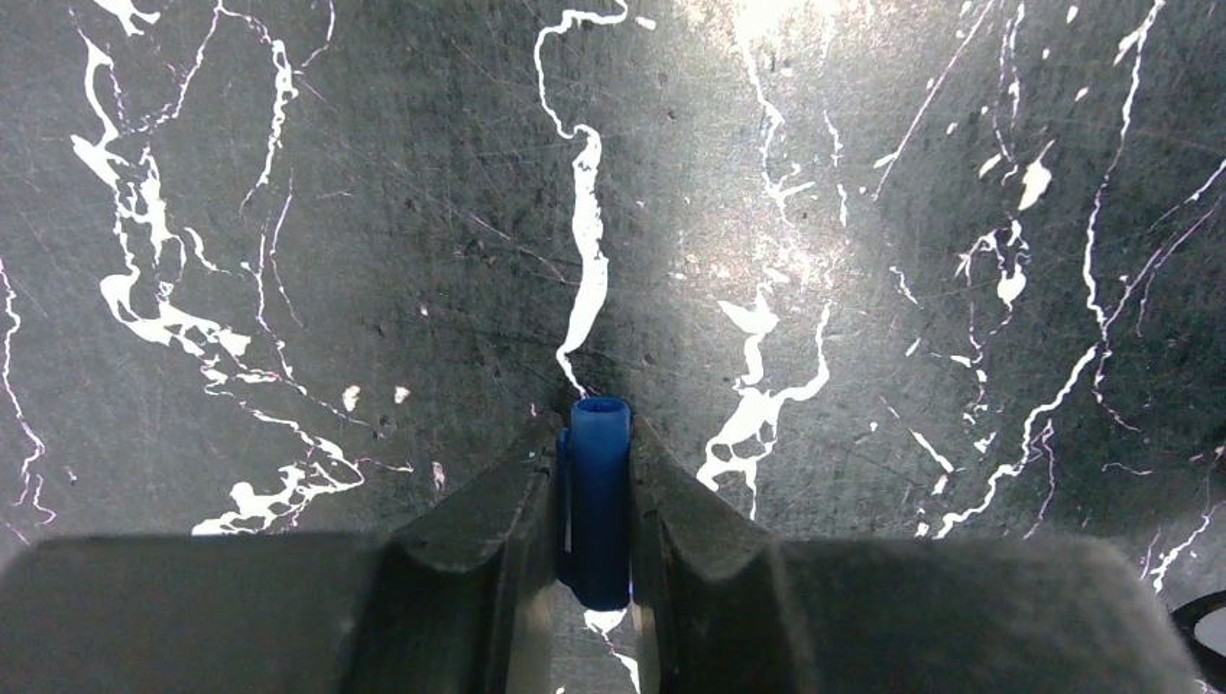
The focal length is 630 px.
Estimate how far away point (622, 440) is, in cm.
11.4
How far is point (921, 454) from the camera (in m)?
0.155
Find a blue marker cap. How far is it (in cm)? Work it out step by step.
Pixel: (593, 444)
Opposite edges: (594, 398), (594, 609)
Span in the image = 609 - 398 = 211 px
Real span: about 4.0 cm
Distance from the camera = focal length * real span / span in the image = 630 * 4.0 / 211 = 11.9 cm
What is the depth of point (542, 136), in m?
0.120
